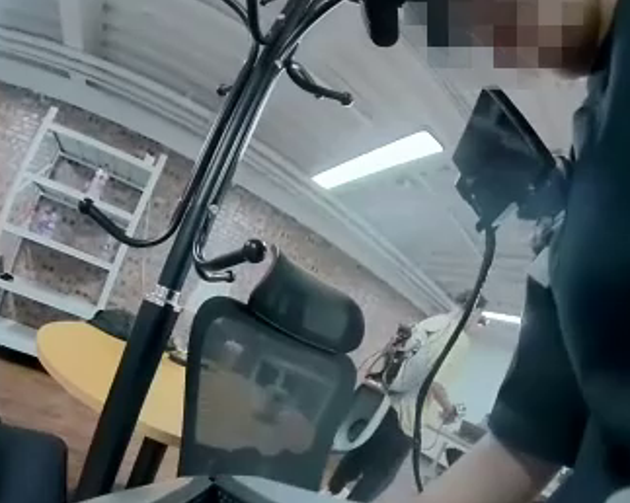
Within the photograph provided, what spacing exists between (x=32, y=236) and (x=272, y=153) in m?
2.24

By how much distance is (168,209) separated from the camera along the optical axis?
2.69 meters

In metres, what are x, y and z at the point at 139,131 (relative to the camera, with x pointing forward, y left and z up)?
(2.534, 1.590, 1.274)

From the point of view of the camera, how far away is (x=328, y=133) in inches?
116.47

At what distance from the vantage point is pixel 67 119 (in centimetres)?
211.0

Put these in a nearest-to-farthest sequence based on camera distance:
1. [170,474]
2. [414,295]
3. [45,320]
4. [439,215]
[170,474], [45,320], [439,215], [414,295]

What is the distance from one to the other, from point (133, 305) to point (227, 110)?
2647 millimetres

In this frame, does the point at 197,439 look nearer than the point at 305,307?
Yes

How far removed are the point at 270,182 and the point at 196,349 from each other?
3.13 m

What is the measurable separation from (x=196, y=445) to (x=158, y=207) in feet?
8.87

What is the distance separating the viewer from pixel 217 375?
45.5 cm

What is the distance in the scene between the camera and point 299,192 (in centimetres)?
337.9

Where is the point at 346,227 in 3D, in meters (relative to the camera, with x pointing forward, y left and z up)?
(3.842, -0.383, 0.299)

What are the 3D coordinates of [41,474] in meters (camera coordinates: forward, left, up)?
(0.361, 0.635, -0.532)

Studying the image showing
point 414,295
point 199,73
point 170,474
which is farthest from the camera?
point 414,295

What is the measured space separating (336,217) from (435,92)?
174.9cm

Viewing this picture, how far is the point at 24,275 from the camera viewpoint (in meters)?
1.75

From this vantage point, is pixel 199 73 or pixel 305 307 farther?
pixel 199 73

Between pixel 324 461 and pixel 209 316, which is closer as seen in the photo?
pixel 209 316

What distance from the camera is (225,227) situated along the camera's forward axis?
3068mm

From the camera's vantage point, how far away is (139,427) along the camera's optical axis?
393mm

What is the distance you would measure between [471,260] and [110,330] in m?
4.26

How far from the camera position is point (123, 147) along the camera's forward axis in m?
2.44
